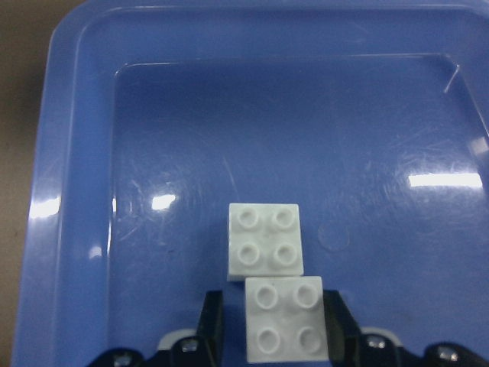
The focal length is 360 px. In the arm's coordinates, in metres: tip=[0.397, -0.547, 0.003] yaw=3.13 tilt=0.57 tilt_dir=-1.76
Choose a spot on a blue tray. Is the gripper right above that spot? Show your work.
Blue tray: pixel (69, 153)
Where the gripper would land: (272, 311)
Offset right in the picture ≈ -0.092 m
Offset up in the picture ≈ 0.064 m
Picture right, in the arm's axes = (cos(yaw), sin(yaw)) = (cos(3.13), sin(3.13)) = (-1.000, 0.012)
Picture up, in the arm's axes = (-sin(yaw), cos(yaw)) = (-0.012, -1.000)
Move = offset right × picture right + offset up × picture up = -0.092 × (-1.000, 0.012) + 0.064 × (-0.012, -1.000) = (0.091, -0.065) m
Goal = tip + move = (0.397, -0.547) + (0.091, -0.065) = (0.488, -0.612) m
Distance to move = √(0.091² + (-0.065)²) = 0.112 m
Lined up (within 0.02 m)? 0.112 ≥ 0.02, so no
